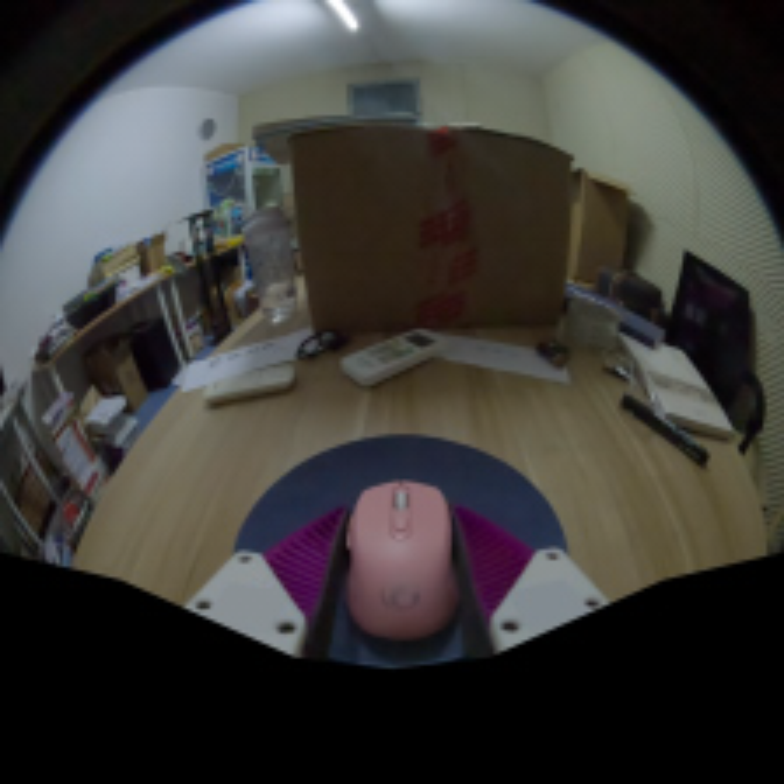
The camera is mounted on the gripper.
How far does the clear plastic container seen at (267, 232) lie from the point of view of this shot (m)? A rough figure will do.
Roughly 0.44 m from the viewpoint.
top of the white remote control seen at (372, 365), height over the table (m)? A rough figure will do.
Its top is 0.02 m up.
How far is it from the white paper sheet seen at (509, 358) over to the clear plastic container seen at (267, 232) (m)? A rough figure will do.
Estimated: 0.43 m.
